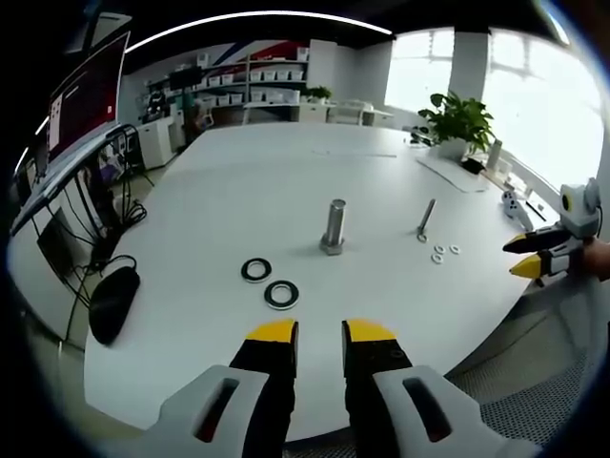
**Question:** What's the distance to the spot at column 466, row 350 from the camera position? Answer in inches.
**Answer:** roughly 5.9 in

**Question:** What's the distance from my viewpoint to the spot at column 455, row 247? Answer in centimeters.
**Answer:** roughly 28.4 cm

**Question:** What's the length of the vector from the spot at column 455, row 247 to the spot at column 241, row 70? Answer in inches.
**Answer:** roughly 207.1 in

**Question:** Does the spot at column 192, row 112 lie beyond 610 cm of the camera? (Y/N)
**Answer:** N

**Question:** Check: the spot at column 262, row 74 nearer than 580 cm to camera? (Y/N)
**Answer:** Y

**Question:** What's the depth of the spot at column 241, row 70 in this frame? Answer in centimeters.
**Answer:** roughly 332.2 cm

